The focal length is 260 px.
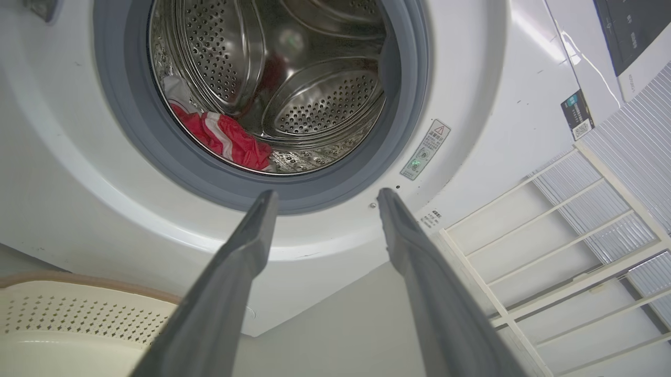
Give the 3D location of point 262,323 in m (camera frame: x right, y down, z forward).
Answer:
(-0.148, 0.291, 0.521)

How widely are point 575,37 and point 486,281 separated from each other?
7.824 feet

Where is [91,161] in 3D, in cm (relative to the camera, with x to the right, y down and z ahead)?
(-29.5, -2.4, 30.0)

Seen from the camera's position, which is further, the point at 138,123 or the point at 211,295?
the point at 138,123

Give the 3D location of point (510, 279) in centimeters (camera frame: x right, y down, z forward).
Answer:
(146.6, 82.5, 211.7)

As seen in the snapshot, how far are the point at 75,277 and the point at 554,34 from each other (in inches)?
23.98

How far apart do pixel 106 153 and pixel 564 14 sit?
0.506m

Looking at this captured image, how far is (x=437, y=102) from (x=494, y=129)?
72 millimetres

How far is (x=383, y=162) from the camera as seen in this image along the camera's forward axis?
32.7 centimetres

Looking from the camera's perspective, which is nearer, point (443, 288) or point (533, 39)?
point (443, 288)

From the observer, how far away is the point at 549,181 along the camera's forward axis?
197.6 cm

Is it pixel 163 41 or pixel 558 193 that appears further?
pixel 558 193

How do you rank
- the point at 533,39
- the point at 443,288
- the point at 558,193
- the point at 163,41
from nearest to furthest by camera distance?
the point at 443,288 < the point at 533,39 < the point at 163,41 < the point at 558,193

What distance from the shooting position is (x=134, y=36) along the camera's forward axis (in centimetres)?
26.4

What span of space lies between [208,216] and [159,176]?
83 millimetres

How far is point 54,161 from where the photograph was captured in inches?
10.89

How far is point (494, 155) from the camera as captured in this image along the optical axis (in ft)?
1.012

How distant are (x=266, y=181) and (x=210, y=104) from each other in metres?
0.377

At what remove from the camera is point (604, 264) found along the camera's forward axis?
188.6cm

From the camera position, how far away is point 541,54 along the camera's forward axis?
0.803 feet

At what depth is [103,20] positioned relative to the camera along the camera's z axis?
22.1 centimetres

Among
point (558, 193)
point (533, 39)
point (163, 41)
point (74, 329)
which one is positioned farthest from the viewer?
point (558, 193)

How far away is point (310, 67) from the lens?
619 millimetres
